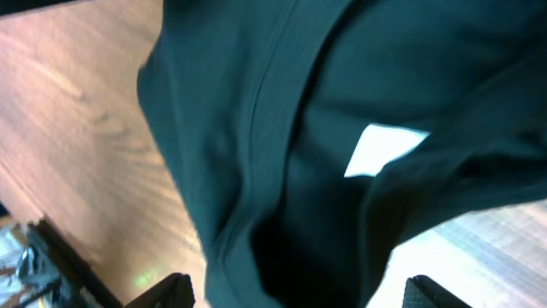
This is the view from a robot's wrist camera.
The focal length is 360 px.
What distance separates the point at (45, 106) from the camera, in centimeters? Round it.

41

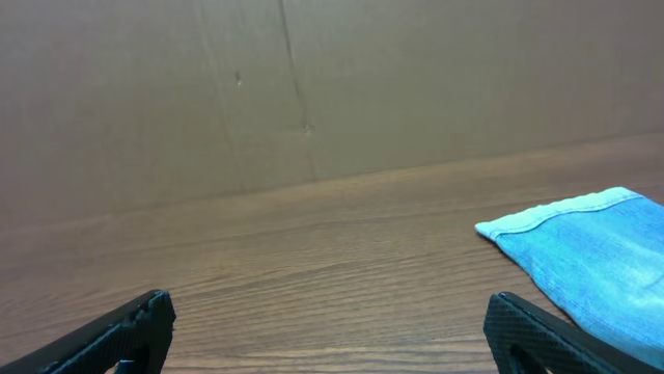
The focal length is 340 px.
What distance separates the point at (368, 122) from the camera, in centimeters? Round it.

60

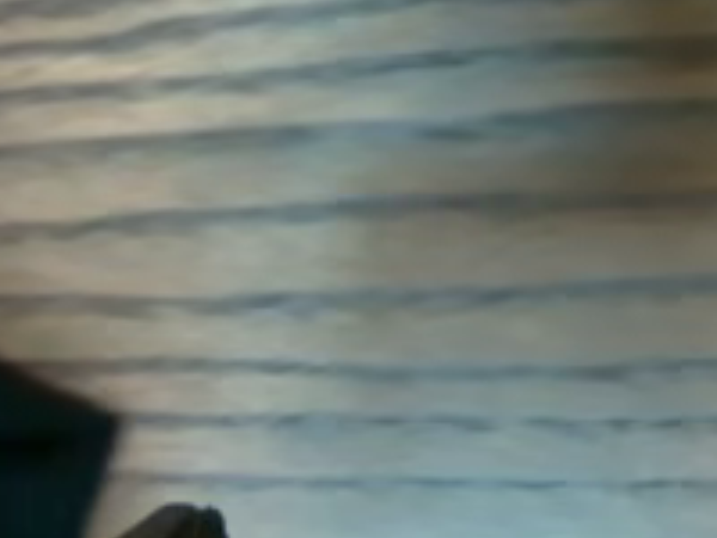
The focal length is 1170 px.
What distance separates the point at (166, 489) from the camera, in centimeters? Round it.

15

